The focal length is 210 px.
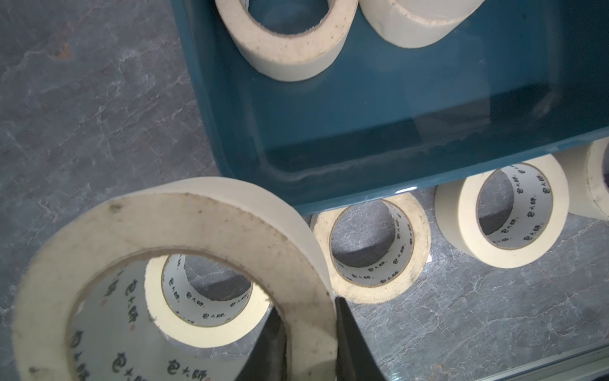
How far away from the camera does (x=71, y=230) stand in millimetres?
62

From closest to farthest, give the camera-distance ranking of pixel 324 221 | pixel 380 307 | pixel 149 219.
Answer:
pixel 149 219, pixel 324 221, pixel 380 307

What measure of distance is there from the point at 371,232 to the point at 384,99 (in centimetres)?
13.1

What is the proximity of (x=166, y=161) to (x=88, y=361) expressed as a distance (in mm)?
173

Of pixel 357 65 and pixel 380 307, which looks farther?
pixel 380 307

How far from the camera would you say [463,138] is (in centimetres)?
22.3

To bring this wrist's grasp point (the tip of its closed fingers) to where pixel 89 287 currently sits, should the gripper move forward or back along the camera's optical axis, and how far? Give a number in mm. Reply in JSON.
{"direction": "back", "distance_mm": 29}

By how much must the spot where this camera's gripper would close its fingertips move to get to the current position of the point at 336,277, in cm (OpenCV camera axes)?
(2.4, 2.7, 10.2)

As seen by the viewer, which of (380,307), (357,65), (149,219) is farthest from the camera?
(380,307)

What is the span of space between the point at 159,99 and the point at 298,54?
0.143 m

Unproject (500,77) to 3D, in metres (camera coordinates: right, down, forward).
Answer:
(0.200, -0.109, 0.223)

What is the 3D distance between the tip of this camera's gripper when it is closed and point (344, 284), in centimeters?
11.3

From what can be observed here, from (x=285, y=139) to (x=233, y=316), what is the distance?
16.3 cm

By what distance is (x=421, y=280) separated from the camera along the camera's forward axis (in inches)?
9.54

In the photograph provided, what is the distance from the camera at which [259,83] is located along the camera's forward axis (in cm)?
20.6

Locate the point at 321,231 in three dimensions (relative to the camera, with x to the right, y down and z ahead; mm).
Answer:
(11, 37, 192)

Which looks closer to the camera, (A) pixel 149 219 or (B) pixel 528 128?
(A) pixel 149 219

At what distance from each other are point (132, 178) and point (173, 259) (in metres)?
0.088

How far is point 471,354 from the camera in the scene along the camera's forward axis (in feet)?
0.841

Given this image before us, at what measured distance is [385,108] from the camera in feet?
0.713

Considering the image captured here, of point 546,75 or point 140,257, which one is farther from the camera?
point 546,75

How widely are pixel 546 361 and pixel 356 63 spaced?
409mm

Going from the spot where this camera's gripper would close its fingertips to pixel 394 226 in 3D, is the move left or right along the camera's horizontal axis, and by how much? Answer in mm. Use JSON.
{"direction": "right", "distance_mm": 93}

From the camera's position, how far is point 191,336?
0.629 ft

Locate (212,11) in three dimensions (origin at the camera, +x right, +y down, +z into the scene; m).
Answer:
(-0.084, -0.143, 0.183)

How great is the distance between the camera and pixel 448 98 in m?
0.221

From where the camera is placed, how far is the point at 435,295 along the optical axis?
24.6 centimetres
